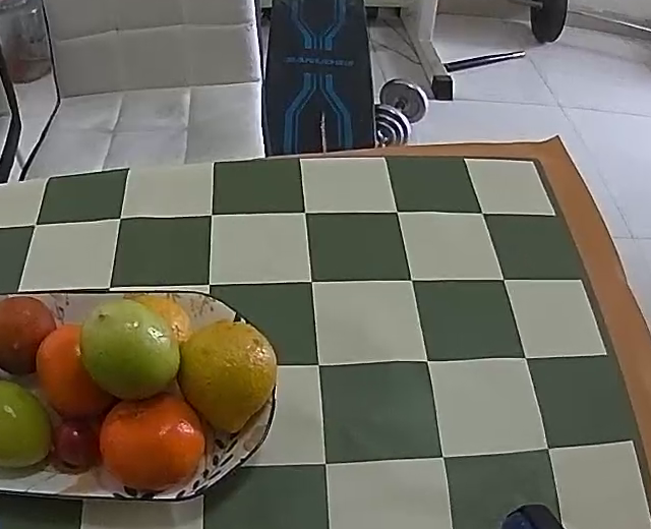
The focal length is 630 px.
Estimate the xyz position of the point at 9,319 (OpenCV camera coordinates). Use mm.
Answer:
(-203, 33, 368)

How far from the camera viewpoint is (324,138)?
1.495 metres

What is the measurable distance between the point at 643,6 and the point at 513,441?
8.305ft

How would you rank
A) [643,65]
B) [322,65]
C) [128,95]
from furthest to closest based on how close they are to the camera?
[643,65], [322,65], [128,95]

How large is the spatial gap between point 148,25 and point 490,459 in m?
0.946

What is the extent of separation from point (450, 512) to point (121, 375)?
0.711ft

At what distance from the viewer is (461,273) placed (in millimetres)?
490

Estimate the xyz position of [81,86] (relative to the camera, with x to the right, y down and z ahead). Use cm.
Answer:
(-44.5, -34.3, 108.4)

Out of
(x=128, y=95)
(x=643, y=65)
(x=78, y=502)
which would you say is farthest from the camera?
(x=643, y=65)

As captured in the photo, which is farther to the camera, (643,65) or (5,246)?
(643,65)

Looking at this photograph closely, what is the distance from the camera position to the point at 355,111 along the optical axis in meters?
1.541

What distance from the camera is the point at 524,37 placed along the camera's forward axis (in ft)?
7.195

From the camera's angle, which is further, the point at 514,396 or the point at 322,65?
the point at 322,65

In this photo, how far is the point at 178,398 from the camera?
0.351 meters

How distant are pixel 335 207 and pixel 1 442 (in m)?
0.321

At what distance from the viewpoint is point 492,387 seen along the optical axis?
0.426m

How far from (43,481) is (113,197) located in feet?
0.868

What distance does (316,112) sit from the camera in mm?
1532

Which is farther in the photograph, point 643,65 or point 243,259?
point 643,65

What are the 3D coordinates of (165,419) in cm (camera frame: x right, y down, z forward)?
(-8.9, 8.6, 33.5)

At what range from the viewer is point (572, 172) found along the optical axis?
583 millimetres

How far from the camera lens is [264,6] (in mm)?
1966

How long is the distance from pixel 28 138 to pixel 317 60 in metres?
0.814
